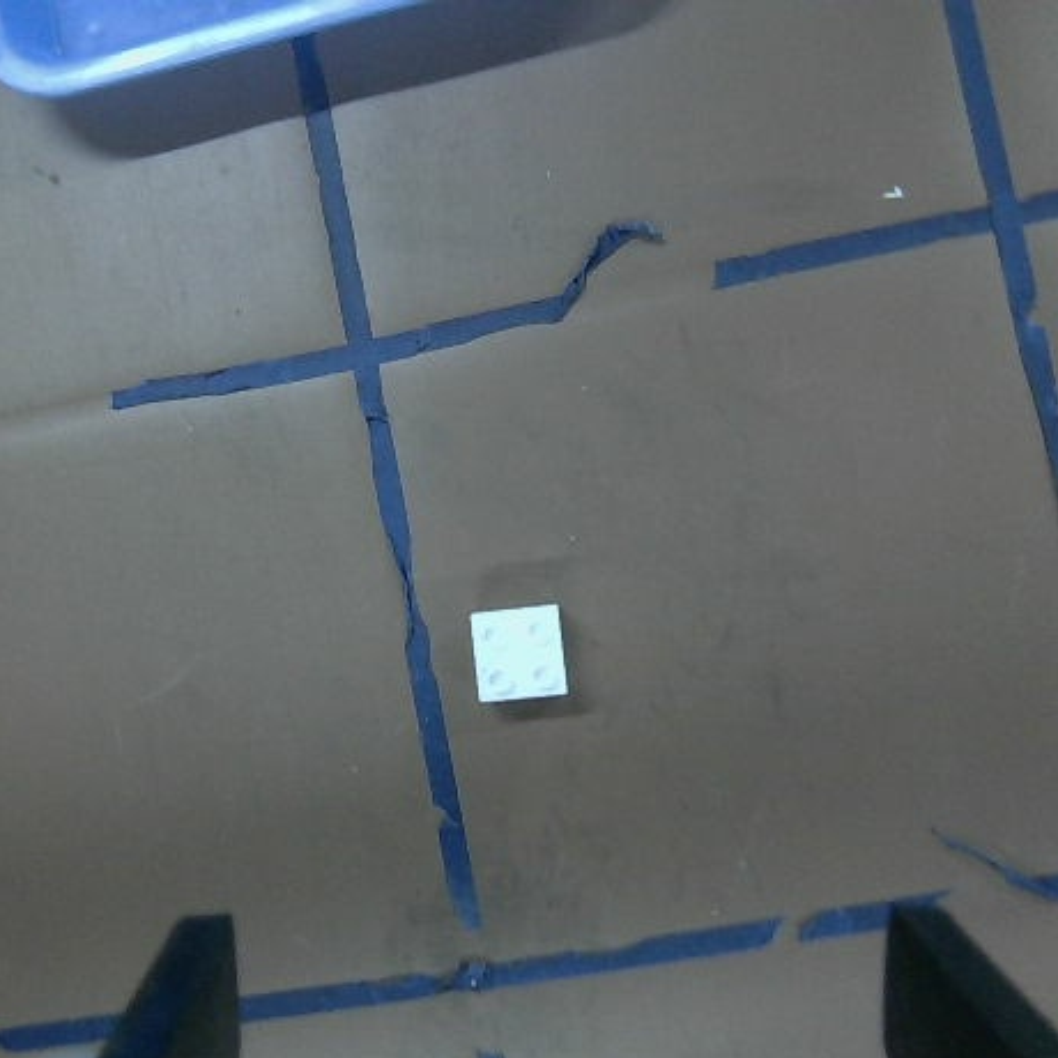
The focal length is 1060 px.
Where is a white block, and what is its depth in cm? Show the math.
Location: (514, 642)
Opposite edges: (474, 659), (561, 649)
Size in the image = √((561 − 474)² + (659 − 649)²) = 88 px
Real size ≈ 3.1 cm
Distance = focal length × real size / size in the image = 1060 × 3.1 / 88 = 37.3 cm
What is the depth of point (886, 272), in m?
0.39
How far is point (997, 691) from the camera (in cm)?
37.7
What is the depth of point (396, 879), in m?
0.40
